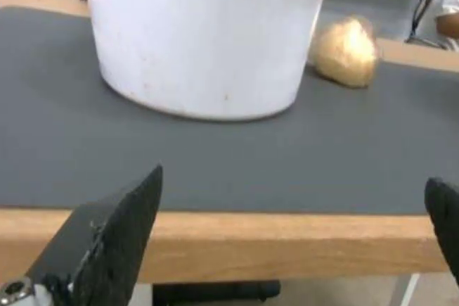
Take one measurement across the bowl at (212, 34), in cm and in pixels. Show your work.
Real size ≈ 18.6 cm
Opposite edges: (89, 9), (308, 54)
Size in pixels = √((308 − 89)² + (54 − 9)²) = 224 px
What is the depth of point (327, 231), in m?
0.210
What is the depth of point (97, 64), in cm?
34.8
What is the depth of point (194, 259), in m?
0.193
